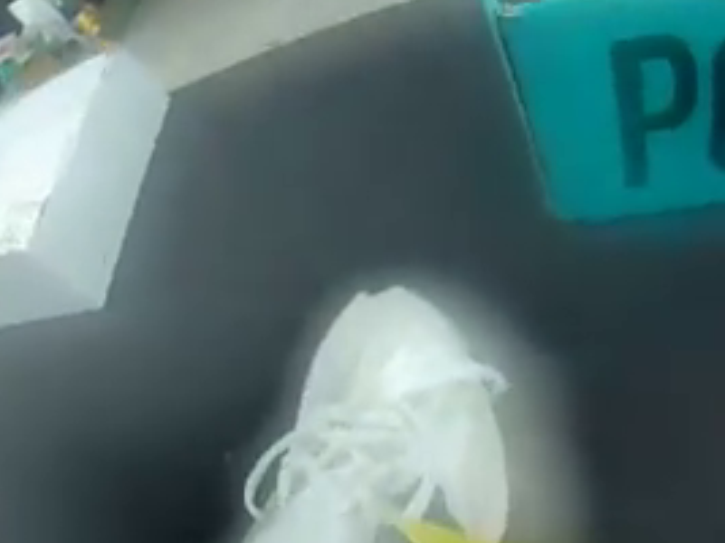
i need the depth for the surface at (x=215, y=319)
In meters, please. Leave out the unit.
0.424
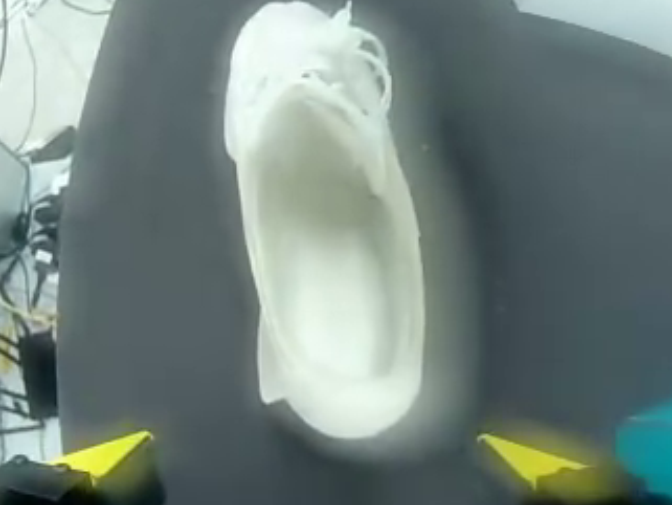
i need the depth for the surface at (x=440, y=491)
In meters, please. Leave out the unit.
0.252
